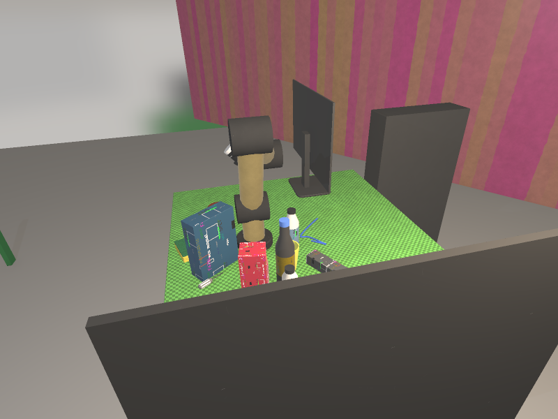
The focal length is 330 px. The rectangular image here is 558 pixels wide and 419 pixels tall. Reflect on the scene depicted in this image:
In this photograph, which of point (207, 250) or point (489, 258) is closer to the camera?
point (489, 258)

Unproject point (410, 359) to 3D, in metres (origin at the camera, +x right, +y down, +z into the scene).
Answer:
(0.281, 0.322, 0.705)

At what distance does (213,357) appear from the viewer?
556 millimetres

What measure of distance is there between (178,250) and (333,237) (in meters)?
0.579

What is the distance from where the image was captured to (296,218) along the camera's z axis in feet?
3.770

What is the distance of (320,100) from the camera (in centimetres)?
131.2

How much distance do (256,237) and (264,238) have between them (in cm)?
3.8

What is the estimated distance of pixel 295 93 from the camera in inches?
65.74

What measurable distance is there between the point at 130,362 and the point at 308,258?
27.35 inches

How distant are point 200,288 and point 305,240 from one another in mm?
433

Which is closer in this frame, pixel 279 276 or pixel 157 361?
pixel 157 361

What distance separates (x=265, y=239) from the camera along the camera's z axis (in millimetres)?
1217

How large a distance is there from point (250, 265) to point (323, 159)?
656 mm

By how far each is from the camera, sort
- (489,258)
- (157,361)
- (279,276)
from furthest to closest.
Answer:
(279,276) > (489,258) > (157,361)

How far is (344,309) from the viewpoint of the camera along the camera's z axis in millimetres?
576

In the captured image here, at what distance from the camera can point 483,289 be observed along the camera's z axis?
25.40 inches

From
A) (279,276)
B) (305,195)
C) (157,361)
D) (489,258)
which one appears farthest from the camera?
(305,195)

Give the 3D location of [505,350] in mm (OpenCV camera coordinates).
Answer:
(538, 334, 783)

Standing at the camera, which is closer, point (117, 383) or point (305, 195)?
point (117, 383)

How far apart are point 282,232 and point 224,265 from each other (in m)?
0.284

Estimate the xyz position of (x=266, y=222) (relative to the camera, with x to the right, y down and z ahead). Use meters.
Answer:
(-0.051, 0.054, 1.385)

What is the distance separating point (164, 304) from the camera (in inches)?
19.66

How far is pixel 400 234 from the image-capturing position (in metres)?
1.275
